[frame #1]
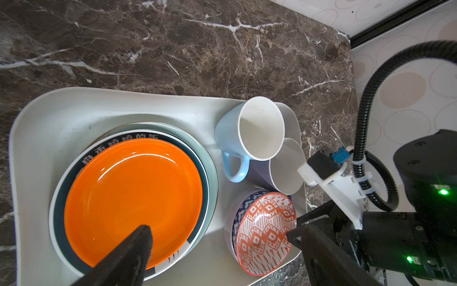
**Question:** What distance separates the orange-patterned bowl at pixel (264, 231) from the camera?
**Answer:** 9.8 inches

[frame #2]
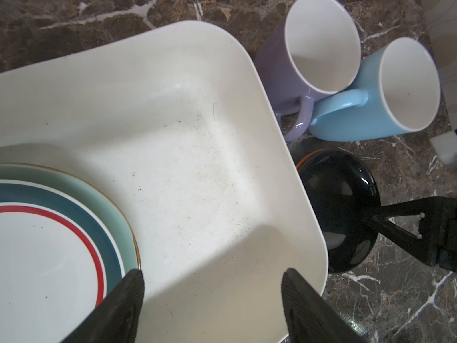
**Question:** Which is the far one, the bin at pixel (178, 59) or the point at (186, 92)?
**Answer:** the point at (186, 92)

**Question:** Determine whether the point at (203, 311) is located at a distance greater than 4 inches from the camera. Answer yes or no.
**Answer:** yes

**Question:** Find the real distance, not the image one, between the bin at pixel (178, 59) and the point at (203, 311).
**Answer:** 10.1 inches

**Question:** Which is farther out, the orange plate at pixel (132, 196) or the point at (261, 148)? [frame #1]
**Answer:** the point at (261, 148)

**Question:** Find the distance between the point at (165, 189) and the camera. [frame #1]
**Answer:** 8.8 inches

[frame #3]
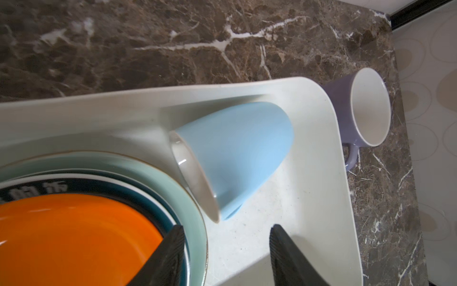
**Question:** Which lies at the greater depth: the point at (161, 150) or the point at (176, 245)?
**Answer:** the point at (161, 150)

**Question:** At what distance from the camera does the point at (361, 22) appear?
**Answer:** 13.8 inches

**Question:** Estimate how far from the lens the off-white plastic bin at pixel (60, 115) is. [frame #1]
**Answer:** 6.9 inches

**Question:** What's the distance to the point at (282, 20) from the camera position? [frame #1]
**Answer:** 16.3 inches

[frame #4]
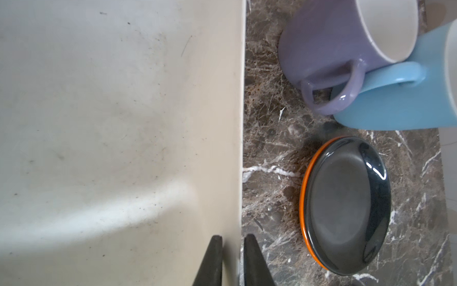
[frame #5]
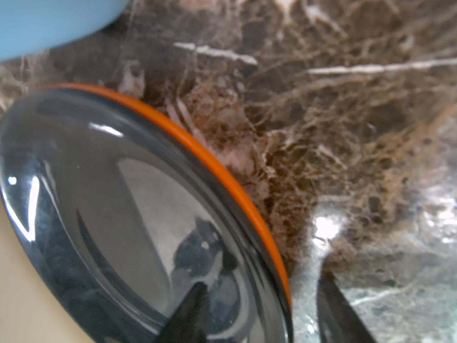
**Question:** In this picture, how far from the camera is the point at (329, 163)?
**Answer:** 3.0 inches

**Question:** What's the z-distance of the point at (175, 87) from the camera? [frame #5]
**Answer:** 3.6 inches

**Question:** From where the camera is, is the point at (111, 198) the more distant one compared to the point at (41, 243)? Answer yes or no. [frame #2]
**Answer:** yes

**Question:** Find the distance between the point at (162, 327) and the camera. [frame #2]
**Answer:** 7.9 inches

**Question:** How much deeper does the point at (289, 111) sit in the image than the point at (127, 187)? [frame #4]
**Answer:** 2.7 inches

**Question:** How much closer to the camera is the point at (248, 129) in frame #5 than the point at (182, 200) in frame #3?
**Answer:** 2.8 inches

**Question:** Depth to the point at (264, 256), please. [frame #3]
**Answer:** 8.5 inches

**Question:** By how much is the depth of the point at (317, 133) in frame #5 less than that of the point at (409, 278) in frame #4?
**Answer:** 8.5 inches

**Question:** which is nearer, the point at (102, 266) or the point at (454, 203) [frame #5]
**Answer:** the point at (454, 203)

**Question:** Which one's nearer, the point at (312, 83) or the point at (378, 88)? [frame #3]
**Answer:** the point at (312, 83)

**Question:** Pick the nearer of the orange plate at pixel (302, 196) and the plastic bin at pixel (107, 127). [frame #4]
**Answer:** the plastic bin

